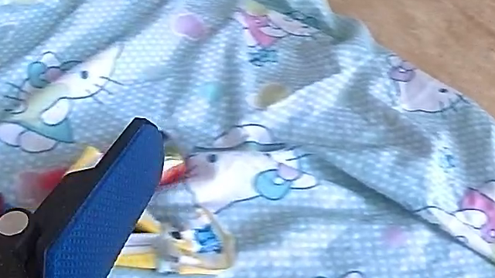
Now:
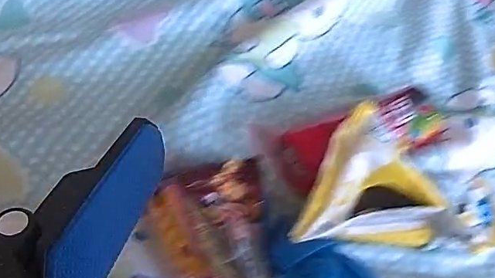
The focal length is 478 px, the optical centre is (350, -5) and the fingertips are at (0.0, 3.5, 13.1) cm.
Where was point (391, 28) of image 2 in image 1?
[162, 80]
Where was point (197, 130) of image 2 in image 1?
out of view
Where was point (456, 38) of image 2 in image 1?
[225, 81]
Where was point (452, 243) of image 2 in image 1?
[177, 266]
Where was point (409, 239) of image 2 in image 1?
[139, 262]
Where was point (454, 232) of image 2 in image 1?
[170, 256]
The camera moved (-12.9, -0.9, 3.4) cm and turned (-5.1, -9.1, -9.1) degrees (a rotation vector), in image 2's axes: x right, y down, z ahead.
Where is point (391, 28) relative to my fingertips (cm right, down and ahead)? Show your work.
Match in image 1: (162, 80)
Lens distortion: too large to triangulate
Estimated depth ≈ 34.7 cm
Right of the camera = (x - centre x) · depth / focal length = (391 - 350) · 34.7 / 478 = 3.0 cm
Down from the camera = (y - centre y) · depth / focal length = (28 - (-5)) · 34.7 / 478 = 2.4 cm
From the fingertips = (right, down, depth) - fingertips = (3.0, 2.4, 34.7) - (0.0, 3.5, 13.1) = (3.0, -1.1, 21.6) cm
Between the fingers? no
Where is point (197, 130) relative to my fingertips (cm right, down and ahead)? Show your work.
Match in image 1: out of view, so can't triangulate
Estimated depth ≈ 21.3 cm
Right of the camera ≈ -7.3 cm
Down from the camera ≈ 6.4 cm
From the fingertips = (right, down, depth) - fingertips = (-7.3, 6.4, 21.3) - (0.0, 3.5, 13.1) = (-7.3, 2.9, 8.2) cm
Between the fingers? no
